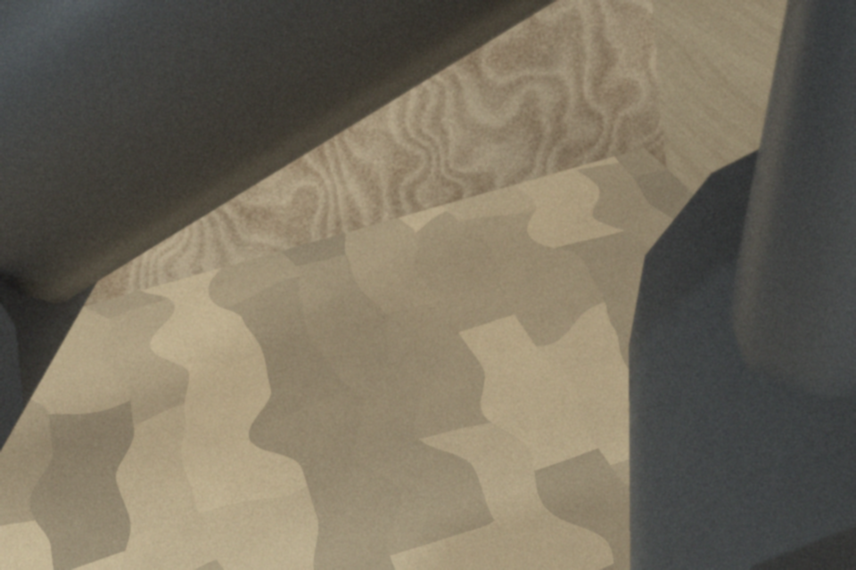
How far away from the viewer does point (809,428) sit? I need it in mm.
204 mm

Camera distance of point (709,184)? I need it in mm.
279 mm

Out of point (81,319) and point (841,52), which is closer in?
point (841,52)

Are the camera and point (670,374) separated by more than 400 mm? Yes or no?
no

